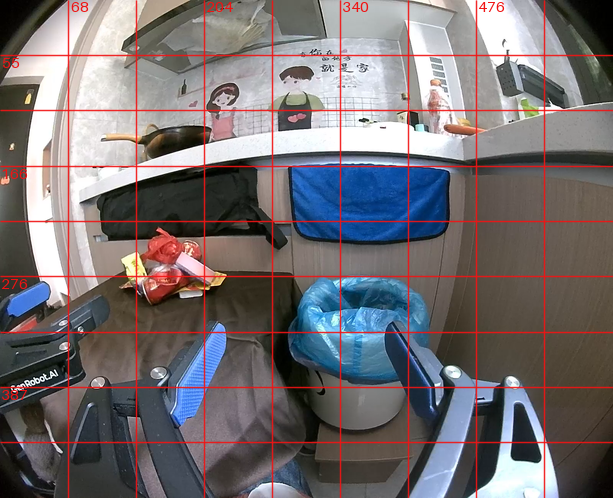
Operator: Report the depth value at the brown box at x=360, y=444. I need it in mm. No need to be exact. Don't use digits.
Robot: three hundred seventy millimetres
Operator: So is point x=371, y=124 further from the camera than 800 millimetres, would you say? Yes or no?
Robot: no
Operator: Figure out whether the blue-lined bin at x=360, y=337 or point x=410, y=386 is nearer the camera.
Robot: point x=410, y=386
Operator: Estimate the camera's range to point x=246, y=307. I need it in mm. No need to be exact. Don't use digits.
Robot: four hundred seventeen millimetres
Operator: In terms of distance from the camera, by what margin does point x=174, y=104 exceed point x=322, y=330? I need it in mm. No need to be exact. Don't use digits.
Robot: six hundred fifty-six millimetres
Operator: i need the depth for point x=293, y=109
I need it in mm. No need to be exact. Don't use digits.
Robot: nine hundred thirty-eight millimetres
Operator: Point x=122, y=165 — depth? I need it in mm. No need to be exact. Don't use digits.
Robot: eight hundred forty-six millimetres
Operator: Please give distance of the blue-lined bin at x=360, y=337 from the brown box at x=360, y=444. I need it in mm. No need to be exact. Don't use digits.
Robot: two hundred eighty-three millimetres
